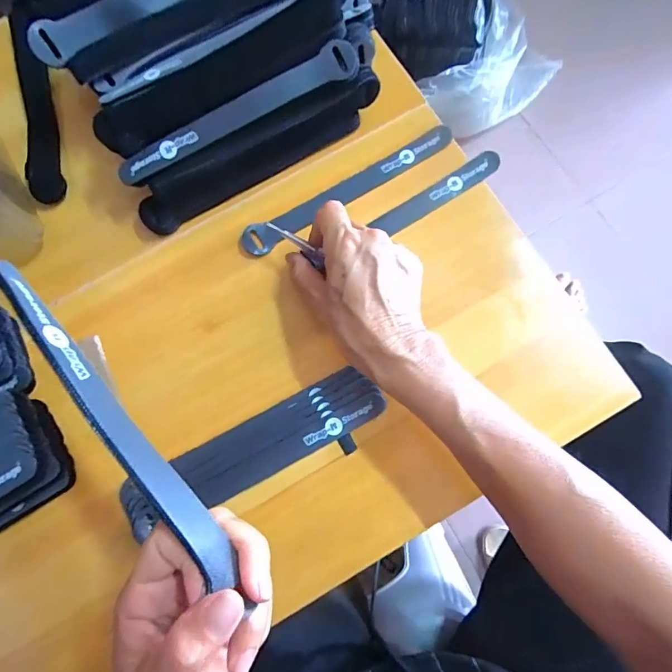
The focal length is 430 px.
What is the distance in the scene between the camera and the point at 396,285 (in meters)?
0.289

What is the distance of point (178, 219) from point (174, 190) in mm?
24

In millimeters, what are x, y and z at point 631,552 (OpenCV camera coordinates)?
(150, 110, 221)

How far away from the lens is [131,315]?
0.354 metres

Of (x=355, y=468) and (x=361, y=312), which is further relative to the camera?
(x=355, y=468)

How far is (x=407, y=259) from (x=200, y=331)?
173mm

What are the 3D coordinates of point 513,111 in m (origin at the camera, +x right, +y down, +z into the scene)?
(0.381, -0.482, 0.936)

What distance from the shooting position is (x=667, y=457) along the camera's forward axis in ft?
1.242

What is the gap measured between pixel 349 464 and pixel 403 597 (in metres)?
0.301

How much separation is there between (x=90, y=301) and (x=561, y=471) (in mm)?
364

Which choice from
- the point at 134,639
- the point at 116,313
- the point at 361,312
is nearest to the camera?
the point at 134,639

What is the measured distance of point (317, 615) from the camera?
387mm

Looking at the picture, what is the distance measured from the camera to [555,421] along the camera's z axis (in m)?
0.325

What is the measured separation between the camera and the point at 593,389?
32.9 centimetres

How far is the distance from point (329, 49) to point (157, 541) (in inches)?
13.82

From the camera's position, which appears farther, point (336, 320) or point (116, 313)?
point (116, 313)

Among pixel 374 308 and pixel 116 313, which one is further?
pixel 116 313

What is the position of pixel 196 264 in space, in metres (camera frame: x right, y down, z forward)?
(-0.117, -0.060, 0.364)

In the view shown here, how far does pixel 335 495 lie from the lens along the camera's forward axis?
1.053 ft

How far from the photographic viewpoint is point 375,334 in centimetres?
27.3

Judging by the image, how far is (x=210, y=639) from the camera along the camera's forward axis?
18.3cm

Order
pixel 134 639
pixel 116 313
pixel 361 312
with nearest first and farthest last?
pixel 134 639 → pixel 361 312 → pixel 116 313

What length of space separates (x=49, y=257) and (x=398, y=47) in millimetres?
723
